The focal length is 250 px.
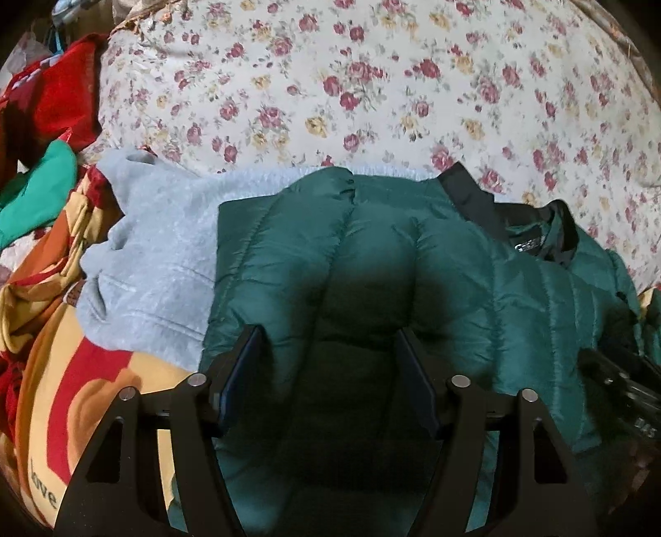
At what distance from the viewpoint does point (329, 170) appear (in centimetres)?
19.5

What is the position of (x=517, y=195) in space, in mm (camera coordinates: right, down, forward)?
(218, -87, 225)

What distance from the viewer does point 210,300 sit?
0.172 metres

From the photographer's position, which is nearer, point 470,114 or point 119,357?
point 119,357

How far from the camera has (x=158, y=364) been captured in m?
0.146

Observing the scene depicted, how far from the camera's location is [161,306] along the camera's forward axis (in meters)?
0.151

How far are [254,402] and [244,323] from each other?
4.2 cm

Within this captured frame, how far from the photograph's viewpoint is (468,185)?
18.7 cm

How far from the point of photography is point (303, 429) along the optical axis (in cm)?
10.3

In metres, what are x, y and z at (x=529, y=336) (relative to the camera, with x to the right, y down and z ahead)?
(0.105, 0.034, 0.099)

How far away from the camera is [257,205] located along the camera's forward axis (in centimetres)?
17.1

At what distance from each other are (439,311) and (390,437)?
6.9 cm

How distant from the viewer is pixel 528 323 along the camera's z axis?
103mm

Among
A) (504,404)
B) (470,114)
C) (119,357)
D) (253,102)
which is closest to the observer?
(504,404)

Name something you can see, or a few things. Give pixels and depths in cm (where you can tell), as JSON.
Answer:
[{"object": "blanket", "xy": [62, 393]}, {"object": "bed sheet", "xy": [372, 83], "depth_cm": 22.2}]

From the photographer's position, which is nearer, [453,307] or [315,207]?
[453,307]

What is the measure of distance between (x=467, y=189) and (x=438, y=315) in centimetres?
12.8
